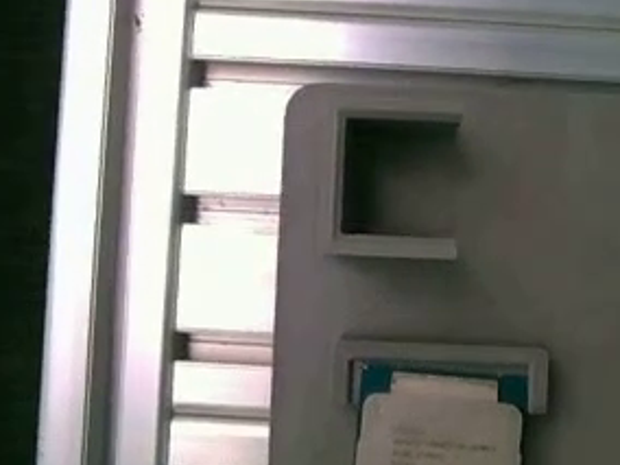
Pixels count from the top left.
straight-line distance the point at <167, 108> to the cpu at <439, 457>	0.13 meters
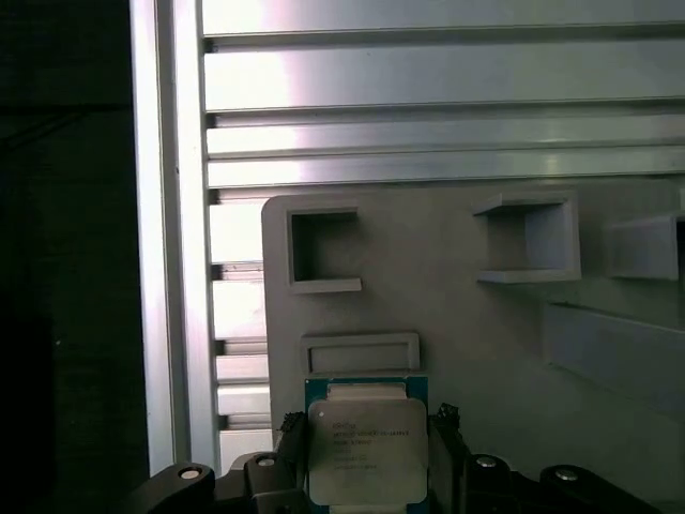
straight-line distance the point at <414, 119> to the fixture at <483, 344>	0.12 meters
